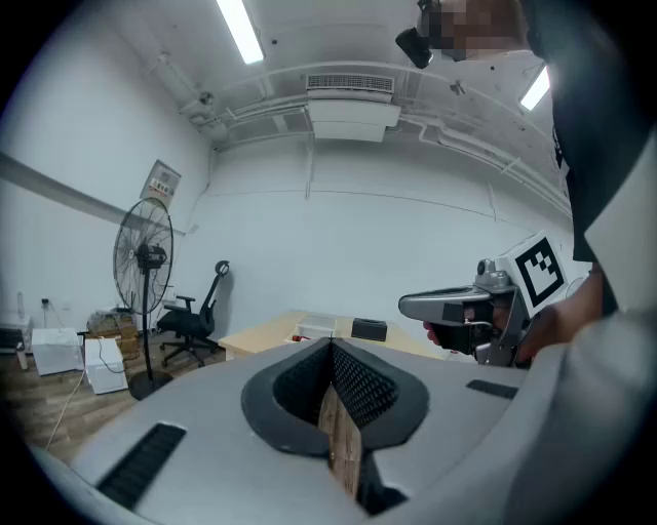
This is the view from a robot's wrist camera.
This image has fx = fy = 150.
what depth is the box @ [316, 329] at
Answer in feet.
2.4
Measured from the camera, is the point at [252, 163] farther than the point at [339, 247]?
yes
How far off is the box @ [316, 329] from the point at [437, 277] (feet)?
4.9
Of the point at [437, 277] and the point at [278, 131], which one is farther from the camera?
point at [278, 131]
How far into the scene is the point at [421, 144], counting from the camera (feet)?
5.7
